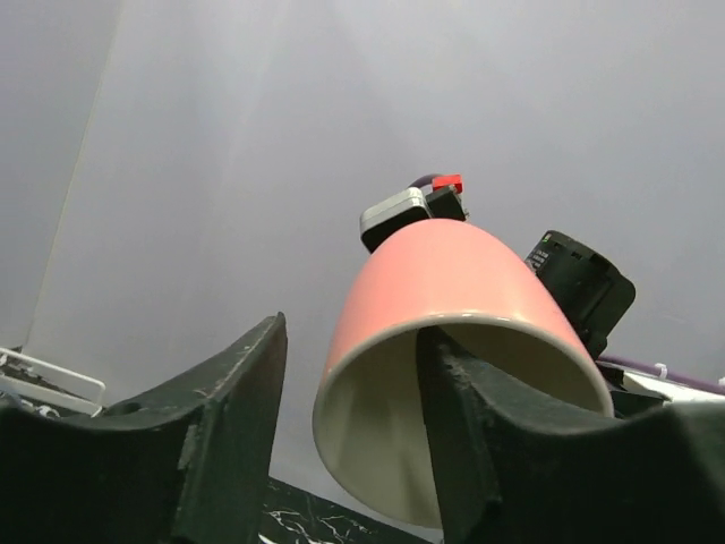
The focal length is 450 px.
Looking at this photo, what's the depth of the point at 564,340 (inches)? Close to 4.2 inches.
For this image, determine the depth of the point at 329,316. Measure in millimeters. It's roughly 641 millimeters from the lens.
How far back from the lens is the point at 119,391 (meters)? Roughly 0.701 meters from the viewpoint.
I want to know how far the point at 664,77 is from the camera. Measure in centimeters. Somewhere near 54.1 centimeters.
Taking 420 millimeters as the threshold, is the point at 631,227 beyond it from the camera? Yes.
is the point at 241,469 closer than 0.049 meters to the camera No.
